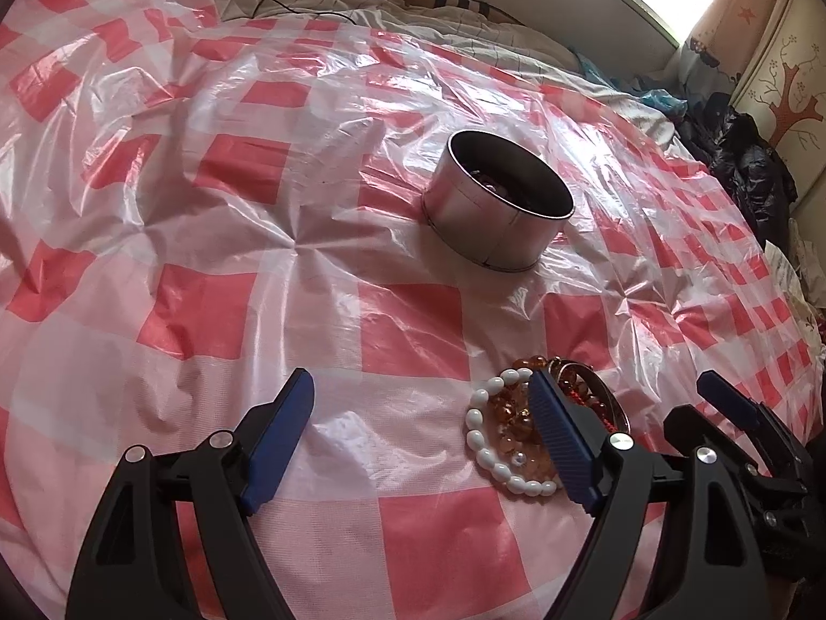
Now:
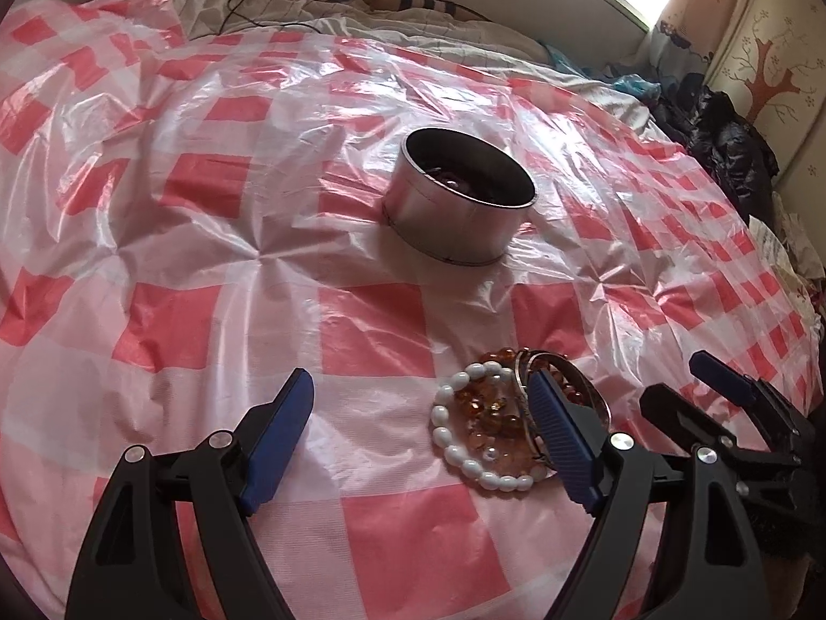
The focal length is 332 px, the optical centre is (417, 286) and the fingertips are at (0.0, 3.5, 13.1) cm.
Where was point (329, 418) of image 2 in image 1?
[368, 417]
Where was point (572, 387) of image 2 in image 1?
[596, 398]
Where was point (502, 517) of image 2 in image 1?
[526, 521]
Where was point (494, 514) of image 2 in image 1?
[519, 518]
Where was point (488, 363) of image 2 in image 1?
[522, 369]
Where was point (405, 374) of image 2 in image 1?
[442, 376]
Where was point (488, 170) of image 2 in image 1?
[525, 177]
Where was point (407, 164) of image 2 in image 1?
[452, 164]
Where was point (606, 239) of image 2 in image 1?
[632, 254]
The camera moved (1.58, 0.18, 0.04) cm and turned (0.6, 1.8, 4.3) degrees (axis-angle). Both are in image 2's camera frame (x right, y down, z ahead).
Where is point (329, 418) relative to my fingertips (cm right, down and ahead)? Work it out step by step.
Same point in image 1: (368, 417)
Lens distortion: too large to triangulate
Estimated depth ≈ 12.4 cm
Right of the camera ≈ -3.6 cm
Down from the camera ≈ 5.4 cm
From the fingertips = (right, down, depth) - fingertips = (-3.6, 5.4, 12.4) - (0.0, 3.5, 13.1) = (-3.6, 1.9, -0.7) cm
Is that point where the fingertips would close? maybe
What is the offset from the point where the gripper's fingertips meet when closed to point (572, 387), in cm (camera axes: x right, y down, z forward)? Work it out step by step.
Same point in image 1: (596, 398)
Lens distortion: too large to triangulate
Estimated depth ≈ 17.0 cm
Right of the camera ≈ 8.9 cm
Down from the camera ≈ 5.8 cm
From the fingertips = (right, down, depth) - fingertips = (8.9, 5.8, 17.0) - (0.0, 3.5, 13.1) = (8.9, 2.3, 3.9) cm
Is that point where the fingertips would close? no
